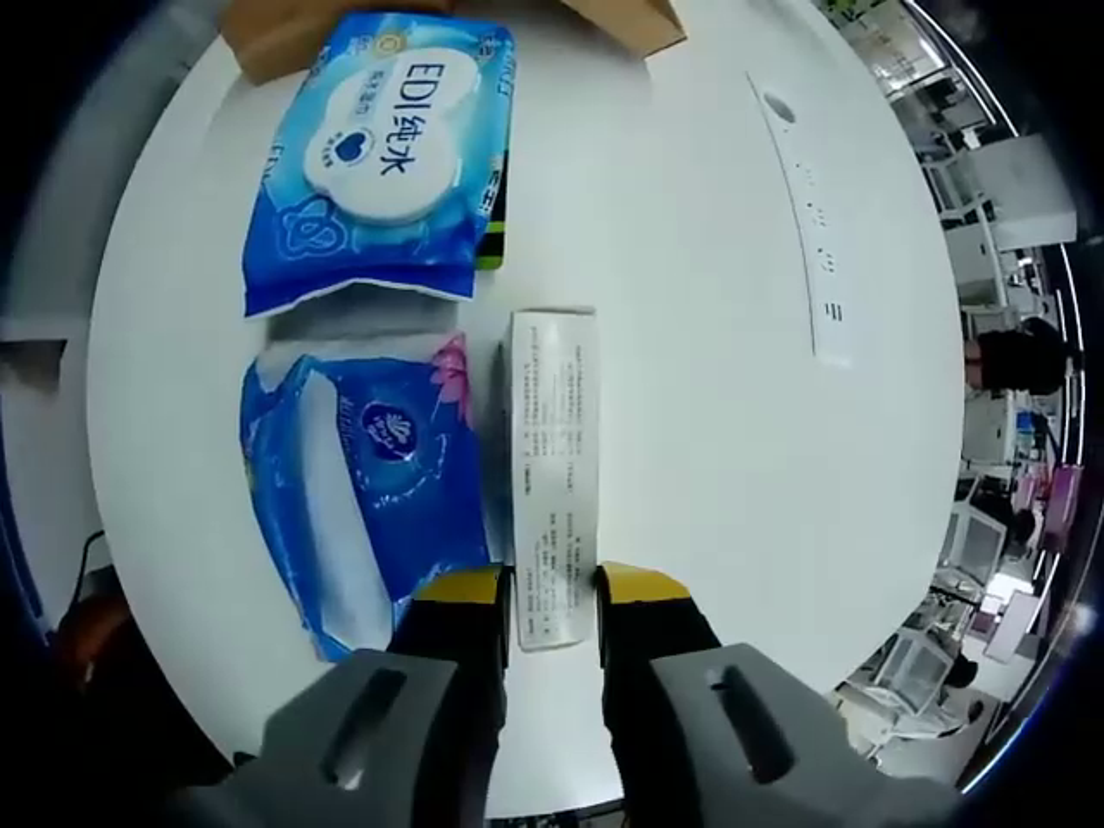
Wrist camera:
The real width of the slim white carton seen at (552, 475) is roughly 1.1 inches.
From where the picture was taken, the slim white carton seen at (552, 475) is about 4.3 inches away.
